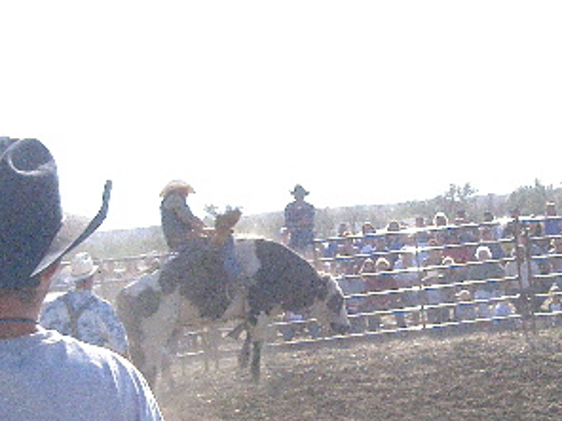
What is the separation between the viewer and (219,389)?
12727 millimetres

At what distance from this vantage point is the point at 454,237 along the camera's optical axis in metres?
16.7

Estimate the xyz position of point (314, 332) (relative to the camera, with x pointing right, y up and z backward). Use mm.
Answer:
(511, -1867, -15962)

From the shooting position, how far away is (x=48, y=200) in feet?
6.72

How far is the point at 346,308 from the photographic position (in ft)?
51.3

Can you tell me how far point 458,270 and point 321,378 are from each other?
4.50 m

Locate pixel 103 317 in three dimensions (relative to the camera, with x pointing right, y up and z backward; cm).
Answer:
(-119, -73, -721)

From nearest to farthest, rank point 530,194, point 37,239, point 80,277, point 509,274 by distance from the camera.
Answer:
point 37,239 < point 80,277 < point 509,274 < point 530,194

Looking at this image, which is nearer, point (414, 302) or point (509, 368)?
point (509, 368)

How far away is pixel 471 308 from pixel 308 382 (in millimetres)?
4259

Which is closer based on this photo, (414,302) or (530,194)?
(414,302)

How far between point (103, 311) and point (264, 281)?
5592 millimetres

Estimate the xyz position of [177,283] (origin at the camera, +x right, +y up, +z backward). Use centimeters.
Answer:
(-116, -83, -1200)

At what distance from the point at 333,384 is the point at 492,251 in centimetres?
543

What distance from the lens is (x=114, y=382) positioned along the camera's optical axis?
6.70 ft

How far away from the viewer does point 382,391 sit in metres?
10.6

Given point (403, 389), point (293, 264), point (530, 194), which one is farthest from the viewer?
point (530, 194)

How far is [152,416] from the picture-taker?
82.8 inches

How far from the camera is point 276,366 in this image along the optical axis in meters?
13.8

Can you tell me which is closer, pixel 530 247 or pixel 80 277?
pixel 80 277

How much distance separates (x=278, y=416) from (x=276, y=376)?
2.43 meters

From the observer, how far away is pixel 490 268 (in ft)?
50.5

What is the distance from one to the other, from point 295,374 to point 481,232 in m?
4.79
